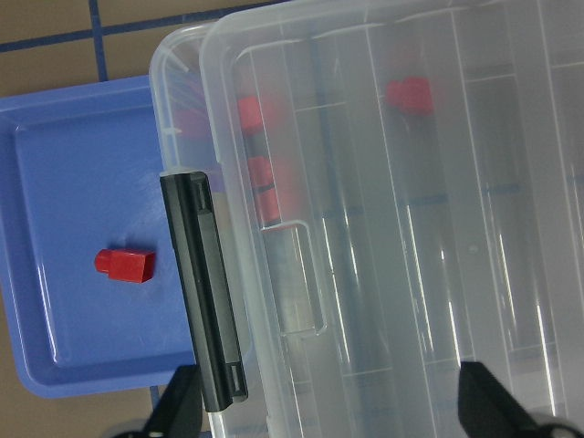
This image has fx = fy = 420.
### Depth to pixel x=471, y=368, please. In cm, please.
Close to 13.8 cm.

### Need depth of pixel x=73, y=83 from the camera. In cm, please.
47.7 cm.

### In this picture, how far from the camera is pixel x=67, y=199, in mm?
Roughly 483 mm.

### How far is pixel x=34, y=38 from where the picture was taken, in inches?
18.7 in from the camera.

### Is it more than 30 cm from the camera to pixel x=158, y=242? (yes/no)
Yes

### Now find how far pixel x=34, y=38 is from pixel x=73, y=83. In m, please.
Roughly 0.068 m.

